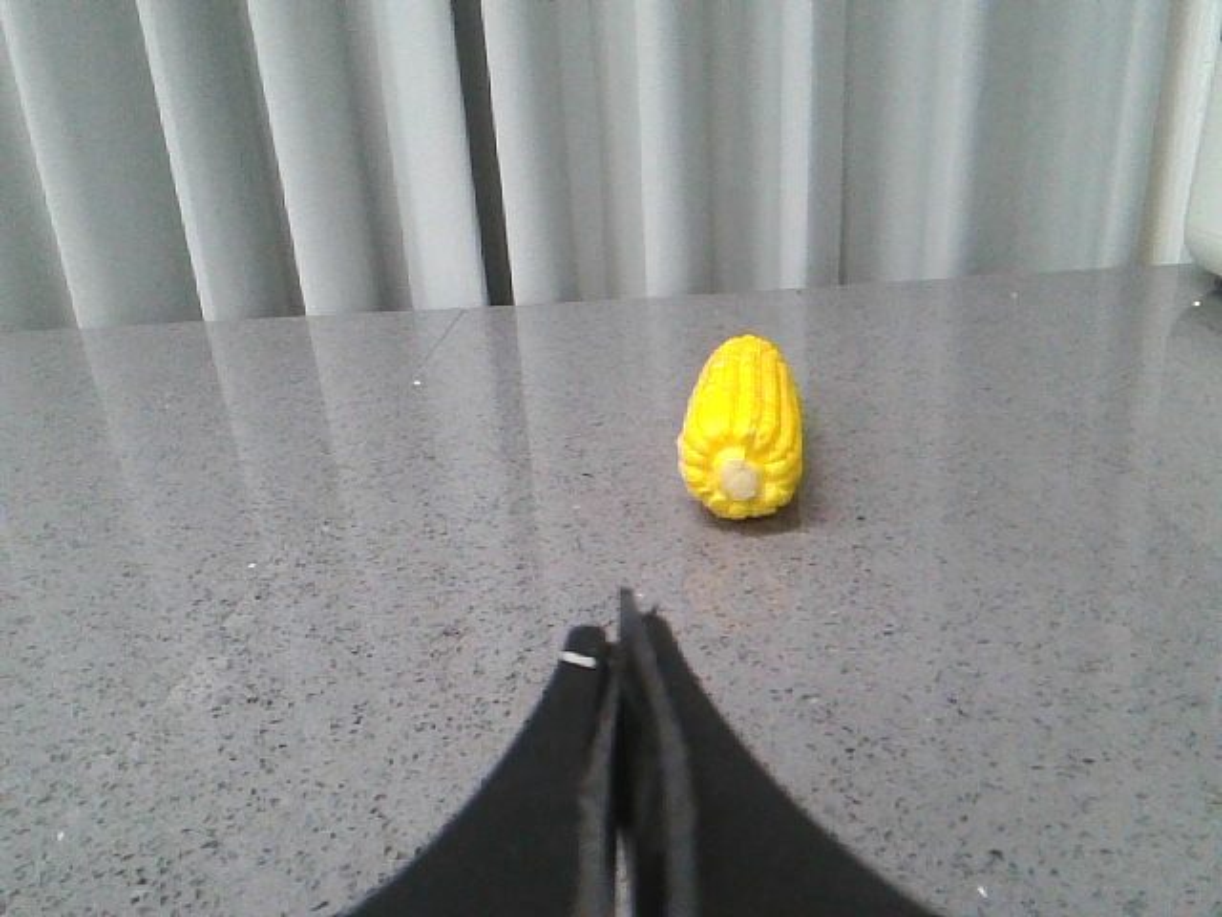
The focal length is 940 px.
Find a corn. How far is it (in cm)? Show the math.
Location: (739, 440)
Edge pixels: (684, 426), (800, 426)
Span in pixels = 800 - 684 = 116 px
True span ≈ 4.7 cm
Distance = focal length * true span / span in pixels = 940 * 4.7 / 116 = 38.1 cm
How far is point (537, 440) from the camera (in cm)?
48.5
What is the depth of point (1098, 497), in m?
0.38
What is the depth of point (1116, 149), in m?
0.72
